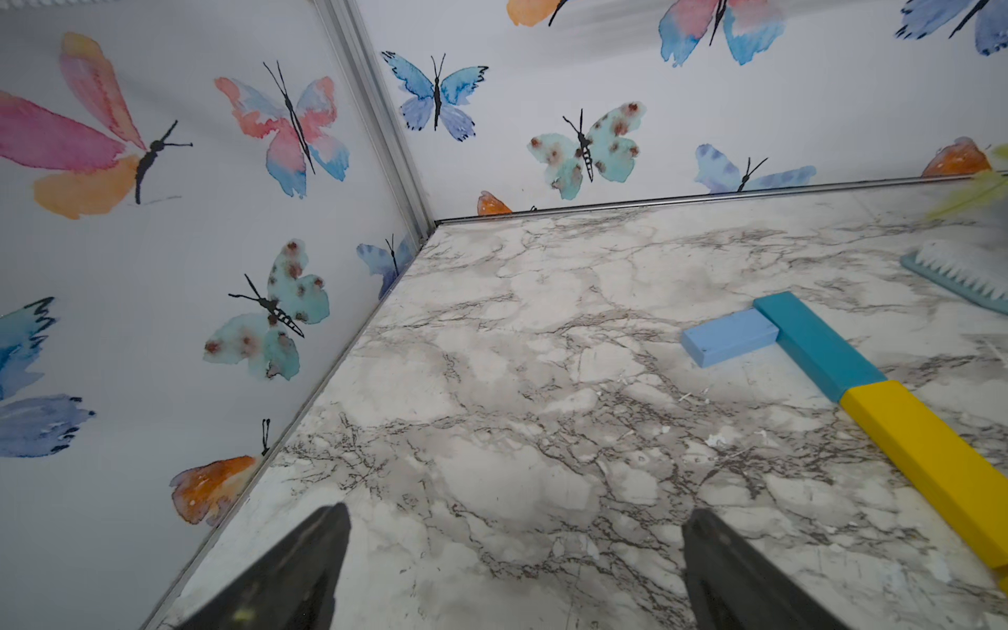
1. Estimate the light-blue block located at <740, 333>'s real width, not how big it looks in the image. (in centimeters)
It's about 3.0 centimeters across.
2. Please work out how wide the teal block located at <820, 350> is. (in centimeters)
Maybe 3.4 centimeters.
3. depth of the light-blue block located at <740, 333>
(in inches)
The light-blue block located at <740, 333> sits about 10.6 inches away.
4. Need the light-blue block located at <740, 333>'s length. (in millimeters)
About 65 millimeters, I think.
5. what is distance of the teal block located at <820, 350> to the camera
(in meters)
0.245 meters from the camera.
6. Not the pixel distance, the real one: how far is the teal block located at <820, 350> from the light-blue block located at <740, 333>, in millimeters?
Around 48 millimeters, point to point.
